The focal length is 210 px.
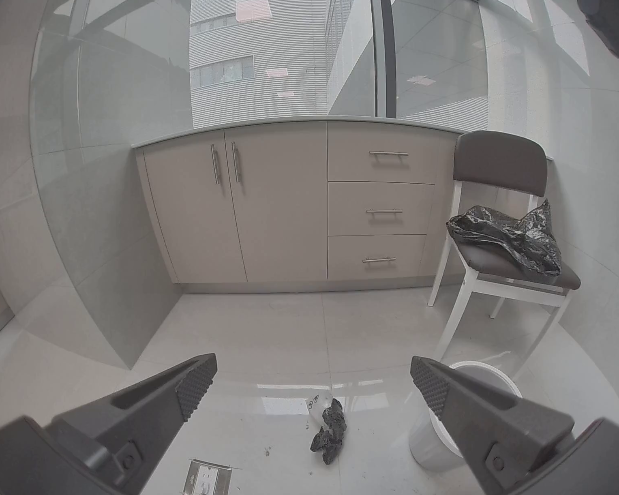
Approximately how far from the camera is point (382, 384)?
1.929 ft

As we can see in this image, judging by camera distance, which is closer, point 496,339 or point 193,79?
point 496,339

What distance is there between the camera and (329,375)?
0.64m

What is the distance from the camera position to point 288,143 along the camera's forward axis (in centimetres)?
70.7

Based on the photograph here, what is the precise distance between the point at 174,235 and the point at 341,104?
1.15 meters

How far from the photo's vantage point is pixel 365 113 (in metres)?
1.13

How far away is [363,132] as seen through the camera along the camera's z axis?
0.69 metres

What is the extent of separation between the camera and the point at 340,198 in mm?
798

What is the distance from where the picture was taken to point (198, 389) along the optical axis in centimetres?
7.4

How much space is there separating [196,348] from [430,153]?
1.21m

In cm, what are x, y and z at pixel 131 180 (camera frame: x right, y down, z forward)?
(-71.8, -28.0, 67.4)

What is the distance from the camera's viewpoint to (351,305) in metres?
0.96

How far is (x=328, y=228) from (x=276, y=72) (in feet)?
3.24

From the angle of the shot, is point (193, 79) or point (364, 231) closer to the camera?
point (364, 231)

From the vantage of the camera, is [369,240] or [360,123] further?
[369,240]

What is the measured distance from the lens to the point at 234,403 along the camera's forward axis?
0.54 meters

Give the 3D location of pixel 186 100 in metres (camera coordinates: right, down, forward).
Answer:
(-0.732, -0.883, 0.993)

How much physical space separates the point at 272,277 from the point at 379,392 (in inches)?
25.36

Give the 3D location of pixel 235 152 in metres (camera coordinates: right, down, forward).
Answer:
(-0.271, -0.351, 0.710)

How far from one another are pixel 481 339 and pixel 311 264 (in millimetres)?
823

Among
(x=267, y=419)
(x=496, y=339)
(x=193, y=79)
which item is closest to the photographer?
(x=267, y=419)

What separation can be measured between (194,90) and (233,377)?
5.063 ft

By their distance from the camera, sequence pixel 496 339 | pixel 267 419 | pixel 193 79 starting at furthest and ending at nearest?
1. pixel 193 79
2. pixel 496 339
3. pixel 267 419
